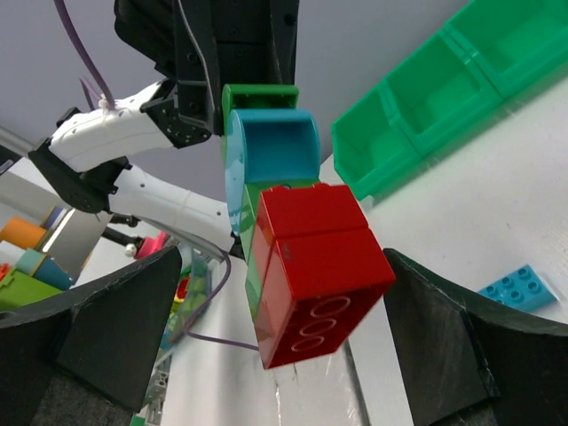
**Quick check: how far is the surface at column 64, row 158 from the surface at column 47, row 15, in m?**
About 0.356 metres

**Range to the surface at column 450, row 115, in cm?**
About 47.1 centimetres

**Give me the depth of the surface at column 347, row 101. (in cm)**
About 76.9 centimetres

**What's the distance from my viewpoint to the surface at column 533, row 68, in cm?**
About 41.5 centimetres

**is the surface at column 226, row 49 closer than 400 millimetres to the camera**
Yes

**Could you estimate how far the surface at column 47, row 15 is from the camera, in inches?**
About 24.1 inches

